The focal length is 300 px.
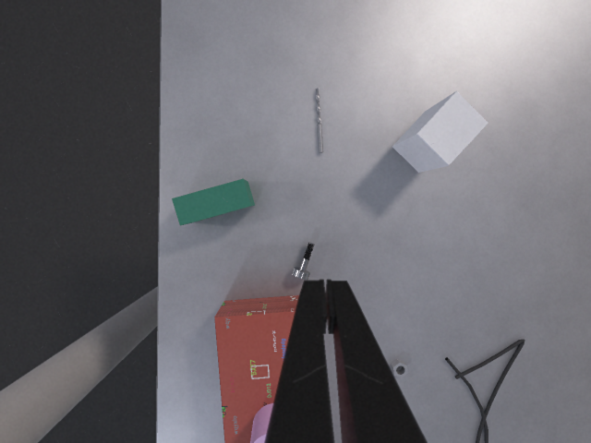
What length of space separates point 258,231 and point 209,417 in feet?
0.731

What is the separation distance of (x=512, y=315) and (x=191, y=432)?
0.398 meters

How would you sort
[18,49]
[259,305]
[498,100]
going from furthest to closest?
[18,49], [498,100], [259,305]

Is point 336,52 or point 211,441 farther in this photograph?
point 211,441

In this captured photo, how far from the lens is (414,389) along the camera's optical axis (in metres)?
0.356

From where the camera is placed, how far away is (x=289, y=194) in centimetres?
33.6

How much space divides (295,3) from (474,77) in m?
0.212

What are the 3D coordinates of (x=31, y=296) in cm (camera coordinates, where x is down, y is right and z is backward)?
(25.4, -88.8, -102.0)

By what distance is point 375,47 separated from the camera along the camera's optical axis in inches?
13.01

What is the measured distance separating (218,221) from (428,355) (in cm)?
28.8

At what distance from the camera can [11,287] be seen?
3.332 ft

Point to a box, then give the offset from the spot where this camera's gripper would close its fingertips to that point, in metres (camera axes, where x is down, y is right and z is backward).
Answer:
(250, 358), offset (0.107, -0.055, -0.174)

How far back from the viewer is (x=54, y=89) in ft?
3.223

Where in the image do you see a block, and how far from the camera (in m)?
(213, 201), 0.291 m

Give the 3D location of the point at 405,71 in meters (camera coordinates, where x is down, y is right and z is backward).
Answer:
(-0.165, 0.122, -0.333)

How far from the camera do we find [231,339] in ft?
0.959

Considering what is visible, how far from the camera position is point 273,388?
29.7cm

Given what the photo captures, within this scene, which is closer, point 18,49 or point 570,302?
point 570,302

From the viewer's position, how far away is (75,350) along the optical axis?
53.7 centimetres

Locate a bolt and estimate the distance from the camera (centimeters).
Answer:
(304,264), 32.8 centimeters
